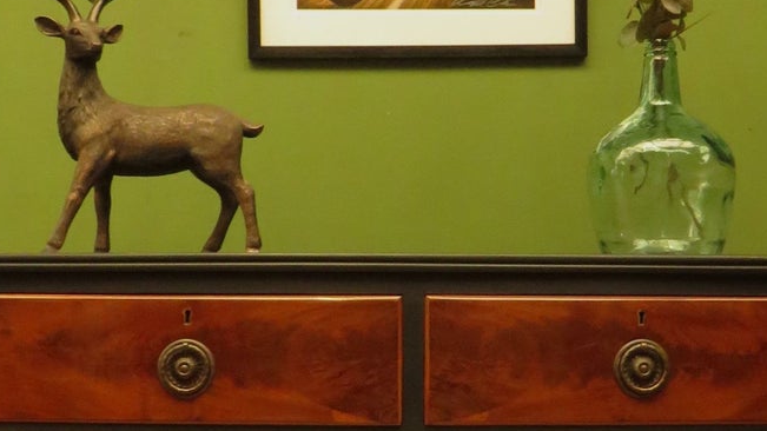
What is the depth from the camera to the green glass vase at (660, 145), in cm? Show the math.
Edges: (662, 39), (662, 255)
Real size across the view ≈ 29.7 cm
Apparent size = 255 - 39 = 216 px
Focal length ≈ 1470 px
Distance = focal length * real size / apparent size = 1470 * 29.7 / 216 = 202.1 cm
